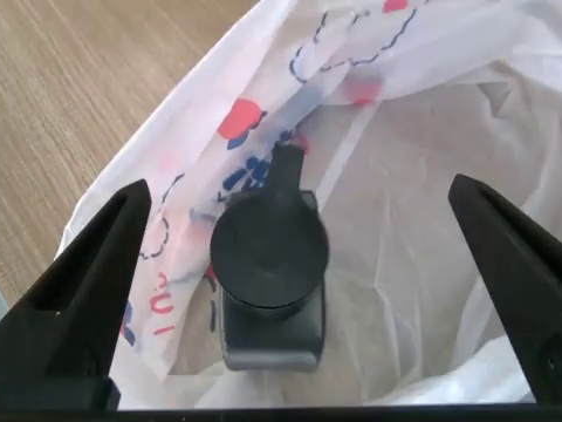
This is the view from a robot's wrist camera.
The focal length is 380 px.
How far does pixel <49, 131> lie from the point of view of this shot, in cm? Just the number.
25.7
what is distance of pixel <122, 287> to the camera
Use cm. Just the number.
9.6
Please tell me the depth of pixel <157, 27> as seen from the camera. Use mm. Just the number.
285
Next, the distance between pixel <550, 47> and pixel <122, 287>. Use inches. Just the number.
9.9
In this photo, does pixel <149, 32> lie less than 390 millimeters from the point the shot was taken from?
Yes
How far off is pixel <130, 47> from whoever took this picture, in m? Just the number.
0.279
